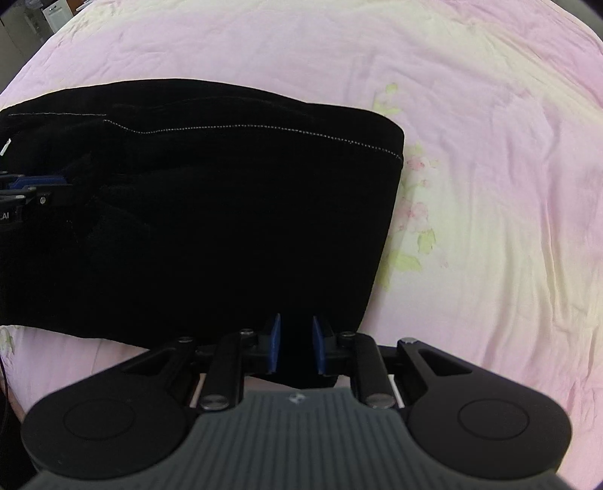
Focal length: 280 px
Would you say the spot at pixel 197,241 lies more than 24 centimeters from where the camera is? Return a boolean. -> false
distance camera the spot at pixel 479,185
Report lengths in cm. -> The camera is separated from the spot at pixel 479,185 by 22.2 centimeters.
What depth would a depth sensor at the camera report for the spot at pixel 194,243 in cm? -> The spot at pixel 194,243 lies at roughly 16.7 centimeters from the camera.
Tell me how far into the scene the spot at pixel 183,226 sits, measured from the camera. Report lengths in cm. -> From the lens, the spot at pixel 183,226 is about 16.9 centimeters away.
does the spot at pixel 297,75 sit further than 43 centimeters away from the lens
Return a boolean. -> false
